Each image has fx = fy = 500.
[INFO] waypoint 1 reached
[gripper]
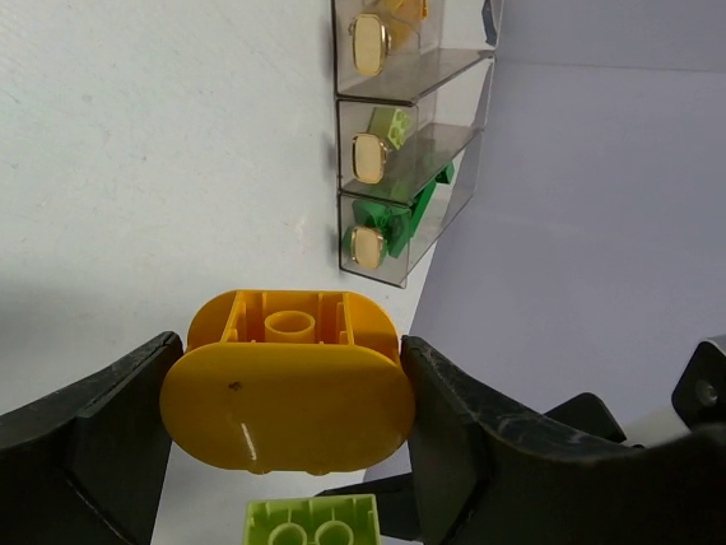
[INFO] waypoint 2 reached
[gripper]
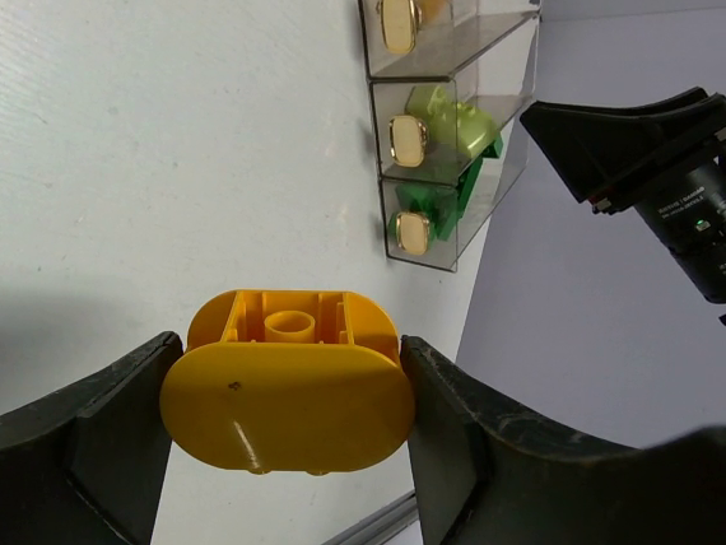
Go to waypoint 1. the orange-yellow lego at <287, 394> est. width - 6 cm
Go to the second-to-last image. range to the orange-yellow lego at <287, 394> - 11 cm
